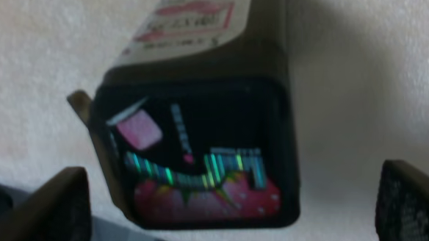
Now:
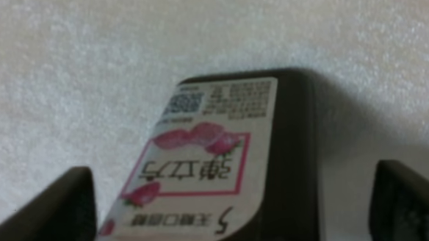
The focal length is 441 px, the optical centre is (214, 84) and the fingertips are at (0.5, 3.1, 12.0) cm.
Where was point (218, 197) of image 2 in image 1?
[210, 31]
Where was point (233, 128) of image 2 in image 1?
[219, 1]
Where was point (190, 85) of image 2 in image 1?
out of view
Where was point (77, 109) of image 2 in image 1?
[80, 19]
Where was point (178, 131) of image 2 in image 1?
[174, 6]
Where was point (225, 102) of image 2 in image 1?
out of view
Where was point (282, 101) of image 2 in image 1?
out of view
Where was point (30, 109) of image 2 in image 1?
[36, 21]
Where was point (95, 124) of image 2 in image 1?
[96, 33]
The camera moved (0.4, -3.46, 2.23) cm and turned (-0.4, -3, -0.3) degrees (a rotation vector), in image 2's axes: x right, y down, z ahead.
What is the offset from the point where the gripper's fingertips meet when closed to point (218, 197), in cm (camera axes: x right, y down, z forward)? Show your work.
Match in image 1: (210, 31)
Lens distortion: small
Corrected for the turn = (210, 31) rotated by (0.4, 3, 0.3) degrees = (233, 28)
Disparity in y = 28 − 197 = -169 px
Pixels from centre = 28 − 84 = -56 px
Depth = (focal length × move down − pixels from centre × move ahead) / disparity = (441 × (-3.46) − (-56) × 2.23) / (-169) = (-1525.86 − (-124.88)) / (-169) = -1400.98 / (-169) = 8.3 cm
Right of the camera = (x − centre x) × depth / focal length = (218 − 214) × 8.3 / 441 = 0.1 cm
Down from the camera = (y − centre y) × depth / focal length = (197 − 84) × 8.3 / 441 = 2.1 cm
Offset = (right, down, depth) − fingertips = (0.1, 2.1, 8.3) − (0.5, 3.1, 12.0) = (-0.4, -1.0, -3.7) cm
Between the fingers? no
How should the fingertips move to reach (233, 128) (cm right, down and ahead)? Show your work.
Match in image 1: (219, 1)
Lens distortion: small
Corrected for the turn = (219, 1) rotated by (0.4, 3, 0.3) degrees = (243, -2)
Disparity in y = -2 − 128 = -130 px
Pixels from centre = -2 − 84 = -86 px
Depth = (focal length × move down − pixels from centre × move ahead) / disparity = (441 × (-3.46) − (-86) × 2.23) / (-130) = (-1525.86 − (-191.78)) / (-130) = -1334.08 / (-130) = 10.3 cm
Right of the camera = (x − centre x) × depth / focal length = (233 − 214) × 10.3 / 441 = 0.4 cm
Down from the camera = (y − centre y) × depth / focal length = (128 − 84) × 10.3 / 441 = 1.0 cm
Offset = (right, down, depth) − fingertips = (0.4, 1.0, 10.3) − (0.5, 3.1, 12.0) = (-0.1, -2.1, -1.7) cm
Between the fingers? no
